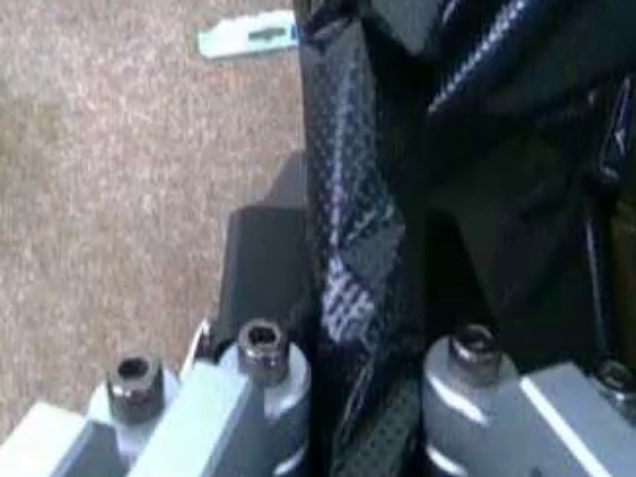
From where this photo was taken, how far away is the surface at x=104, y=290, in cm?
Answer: about 41.1 cm
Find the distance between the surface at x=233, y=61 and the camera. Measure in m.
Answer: about 0.488 m
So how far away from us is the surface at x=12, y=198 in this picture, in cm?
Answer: about 41.8 cm
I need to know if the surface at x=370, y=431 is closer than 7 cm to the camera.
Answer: no
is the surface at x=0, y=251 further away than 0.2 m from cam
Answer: yes
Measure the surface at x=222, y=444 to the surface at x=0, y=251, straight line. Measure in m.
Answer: about 0.385 m
